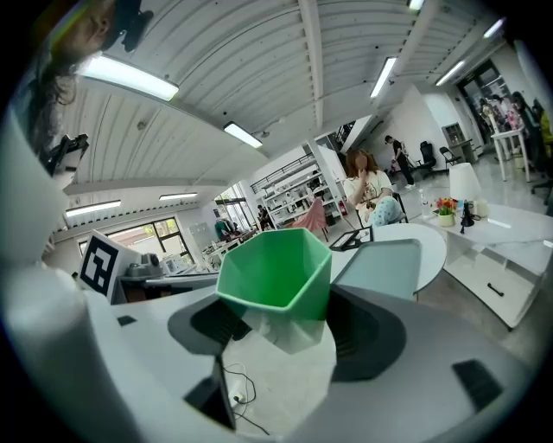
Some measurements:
Do you see a green faceted cup anywhere? yes
